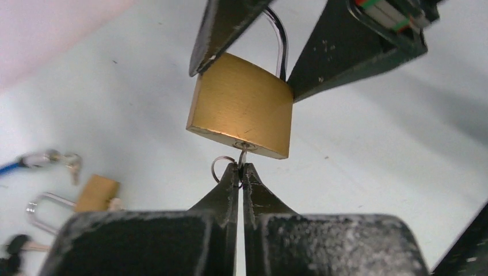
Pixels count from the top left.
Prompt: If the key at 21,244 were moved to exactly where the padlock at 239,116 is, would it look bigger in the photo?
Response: yes

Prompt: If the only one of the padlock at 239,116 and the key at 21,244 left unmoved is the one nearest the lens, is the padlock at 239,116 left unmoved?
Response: yes

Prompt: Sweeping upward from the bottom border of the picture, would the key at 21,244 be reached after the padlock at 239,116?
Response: no

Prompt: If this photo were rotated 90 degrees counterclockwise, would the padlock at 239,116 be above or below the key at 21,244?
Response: above

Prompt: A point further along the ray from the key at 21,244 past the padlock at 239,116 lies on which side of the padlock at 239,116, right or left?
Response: right

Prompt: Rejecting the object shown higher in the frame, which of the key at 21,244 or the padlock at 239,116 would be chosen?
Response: the key

